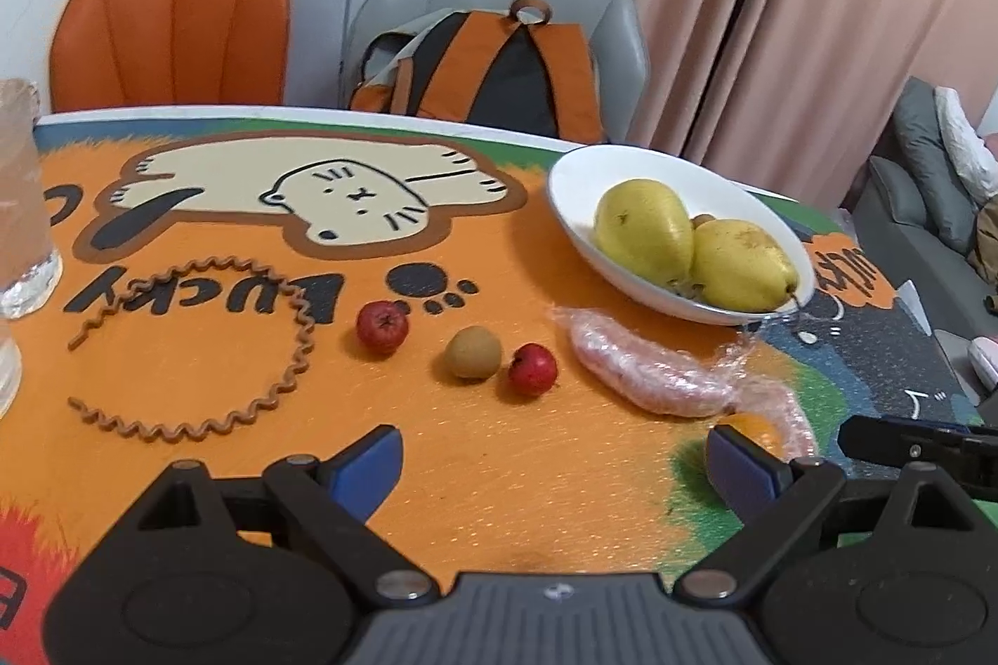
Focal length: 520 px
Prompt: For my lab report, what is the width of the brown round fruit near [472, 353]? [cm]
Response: 2.9 cm

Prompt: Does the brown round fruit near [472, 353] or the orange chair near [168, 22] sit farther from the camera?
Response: The orange chair

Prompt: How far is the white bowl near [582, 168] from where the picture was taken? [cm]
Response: 38.8 cm

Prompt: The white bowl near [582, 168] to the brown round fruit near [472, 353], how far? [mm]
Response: 200 mm

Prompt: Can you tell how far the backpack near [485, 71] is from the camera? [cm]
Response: 66.6 cm

